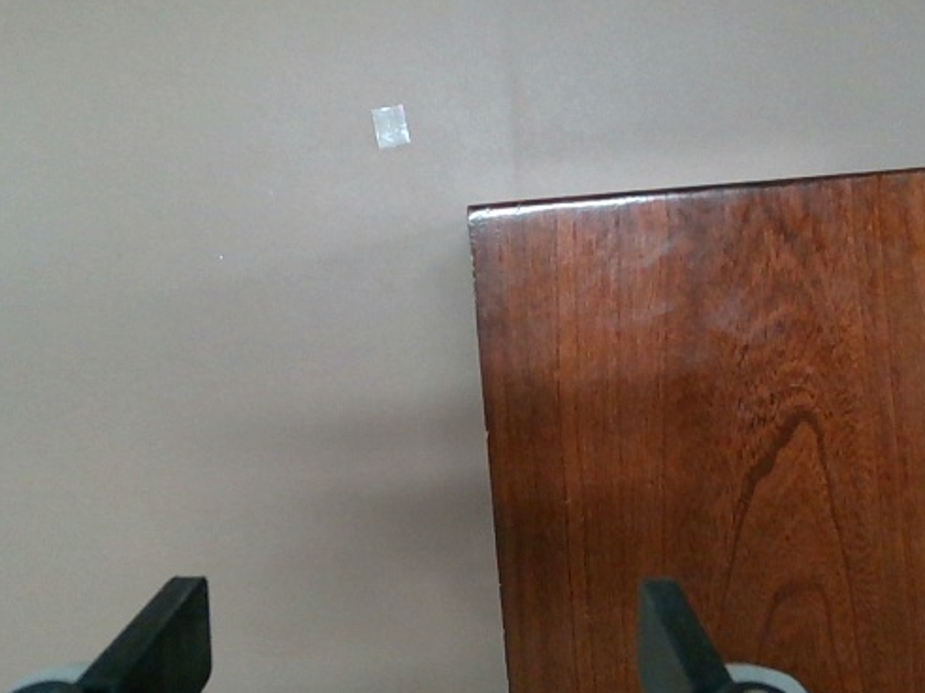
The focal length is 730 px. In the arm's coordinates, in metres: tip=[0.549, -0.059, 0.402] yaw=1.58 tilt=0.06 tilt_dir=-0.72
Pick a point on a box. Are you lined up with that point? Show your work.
Box: at (748, 466)
Going straight down, the gripper lands at: (478, 332)
Gap right in the image ≈ 0.140 m
Gap up in the image ≈ -0.039 m
Image right, in the arm's axes = (cos(yaw), sin(yaw)) = (cos(1.58), sin(1.58)) = (-0.009, 1.000)
Image up, in the arm's axes = (-sin(yaw), cos(yaw)) = (-1.000, -0.009)
Move = gap right × image right + gap up × image up = 0.140 × (-0.009, 1.000) + (-0.039) × (-1.000, -0.009) = (0.038, 0.140) m
Goal = tip + move = (0.549, -0.059) + (0.038, 0.140) = (0.587, 0.081) m
Distance to move = √(0.038² + 0.140²) = 0.145 m
Lined up (within 0.02 m)? 0.145 ≥ 0.02, so no
